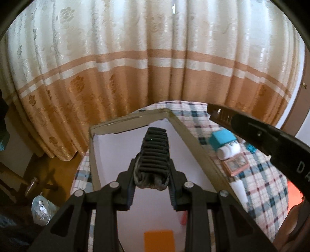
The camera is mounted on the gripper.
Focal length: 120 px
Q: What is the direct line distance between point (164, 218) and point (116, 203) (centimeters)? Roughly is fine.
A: 14 centimeters.
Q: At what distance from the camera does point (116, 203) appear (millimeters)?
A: 65 millimeters.
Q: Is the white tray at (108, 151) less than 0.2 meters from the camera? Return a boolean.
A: False
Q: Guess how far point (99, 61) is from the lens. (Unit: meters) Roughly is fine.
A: 0.32 meters.
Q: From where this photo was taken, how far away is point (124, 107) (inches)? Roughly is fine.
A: 22 inches.
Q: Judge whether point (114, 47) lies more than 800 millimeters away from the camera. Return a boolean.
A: False
